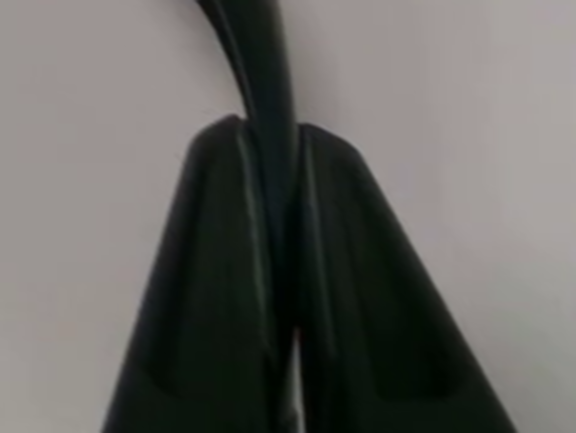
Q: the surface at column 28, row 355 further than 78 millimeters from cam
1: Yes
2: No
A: 1
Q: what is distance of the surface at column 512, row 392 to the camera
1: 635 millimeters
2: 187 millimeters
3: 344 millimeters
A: 2
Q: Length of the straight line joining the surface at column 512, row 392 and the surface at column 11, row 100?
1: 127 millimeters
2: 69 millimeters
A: 1
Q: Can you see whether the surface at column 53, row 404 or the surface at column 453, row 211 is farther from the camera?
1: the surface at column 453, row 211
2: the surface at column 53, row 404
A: 1
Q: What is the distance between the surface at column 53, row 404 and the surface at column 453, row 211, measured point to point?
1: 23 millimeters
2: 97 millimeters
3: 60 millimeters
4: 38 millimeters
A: 2
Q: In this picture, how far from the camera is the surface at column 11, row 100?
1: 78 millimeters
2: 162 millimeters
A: 2
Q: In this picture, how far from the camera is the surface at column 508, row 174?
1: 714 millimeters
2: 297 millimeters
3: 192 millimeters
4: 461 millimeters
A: 3
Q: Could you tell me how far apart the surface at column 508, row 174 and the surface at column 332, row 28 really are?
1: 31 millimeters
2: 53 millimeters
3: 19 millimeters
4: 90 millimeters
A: 2
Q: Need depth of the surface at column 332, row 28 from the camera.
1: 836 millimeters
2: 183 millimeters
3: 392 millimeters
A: 2
